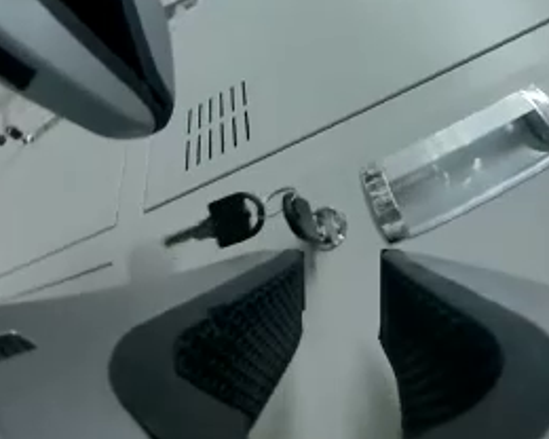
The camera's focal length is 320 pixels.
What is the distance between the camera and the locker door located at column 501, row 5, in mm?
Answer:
153mm
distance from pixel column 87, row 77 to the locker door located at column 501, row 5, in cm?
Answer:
25cm
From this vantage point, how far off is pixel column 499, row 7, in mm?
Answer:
153mm
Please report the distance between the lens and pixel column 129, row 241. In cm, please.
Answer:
25cm
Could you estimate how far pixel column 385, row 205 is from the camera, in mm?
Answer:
162mm
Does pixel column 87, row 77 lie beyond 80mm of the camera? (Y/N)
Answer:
Y
